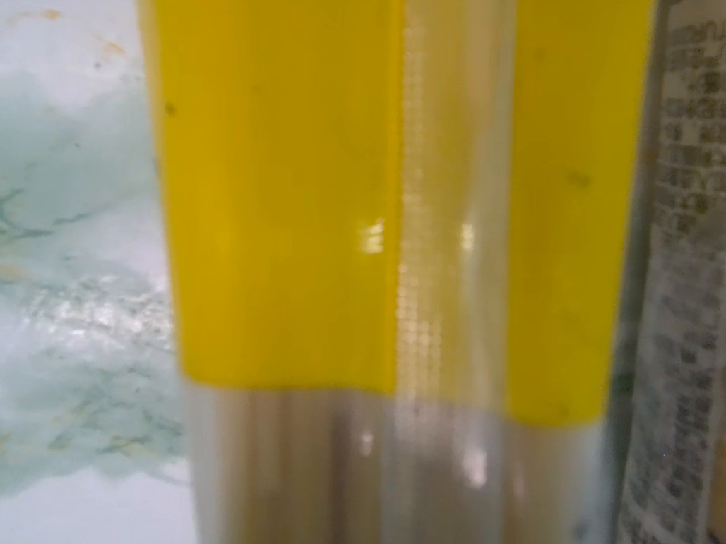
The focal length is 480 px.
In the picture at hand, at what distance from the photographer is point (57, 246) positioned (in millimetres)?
99

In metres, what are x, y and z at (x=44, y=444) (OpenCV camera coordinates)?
(-0.073, 0.036, 0.113)

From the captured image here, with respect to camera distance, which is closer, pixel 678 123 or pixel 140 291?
pixel 678 123

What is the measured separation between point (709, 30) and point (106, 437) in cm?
14.1

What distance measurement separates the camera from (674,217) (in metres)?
0.086

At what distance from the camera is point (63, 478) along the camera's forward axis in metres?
0.116

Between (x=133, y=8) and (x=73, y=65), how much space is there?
0.016m

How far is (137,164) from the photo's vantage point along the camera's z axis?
9.5cm

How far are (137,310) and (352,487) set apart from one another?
2.23 inches

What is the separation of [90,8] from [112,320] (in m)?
0.060

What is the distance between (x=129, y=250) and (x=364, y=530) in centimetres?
6.9

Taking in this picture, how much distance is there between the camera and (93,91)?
90 millimetres

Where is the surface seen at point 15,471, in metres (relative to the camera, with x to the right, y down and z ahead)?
(-0.081, 0.043, 0.115)

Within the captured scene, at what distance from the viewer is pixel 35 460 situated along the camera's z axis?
0.115 meters

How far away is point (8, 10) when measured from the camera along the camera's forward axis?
0.280ft

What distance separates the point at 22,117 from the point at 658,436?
0.138 metres

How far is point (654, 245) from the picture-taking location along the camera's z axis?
9.4 cm

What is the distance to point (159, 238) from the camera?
0.326 ft

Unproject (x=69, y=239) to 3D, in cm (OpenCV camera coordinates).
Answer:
(-6.1, -0.7, 9.9)

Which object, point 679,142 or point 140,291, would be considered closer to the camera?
point 679,142

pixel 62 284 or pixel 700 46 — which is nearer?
pixel 700 46
